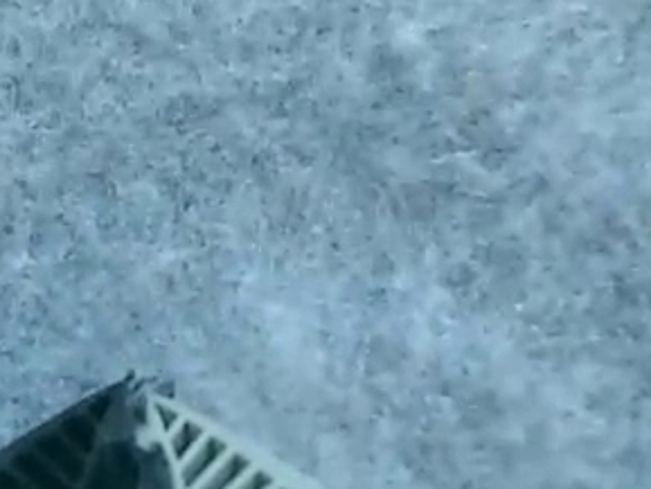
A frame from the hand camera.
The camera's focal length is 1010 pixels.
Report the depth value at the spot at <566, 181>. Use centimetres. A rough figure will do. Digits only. 14
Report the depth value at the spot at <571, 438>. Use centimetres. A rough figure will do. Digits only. 14
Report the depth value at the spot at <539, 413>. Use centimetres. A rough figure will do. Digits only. 14
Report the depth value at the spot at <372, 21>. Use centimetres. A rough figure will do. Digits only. 14
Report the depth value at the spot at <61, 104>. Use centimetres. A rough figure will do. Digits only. 14
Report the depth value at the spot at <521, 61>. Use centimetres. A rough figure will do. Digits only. 14
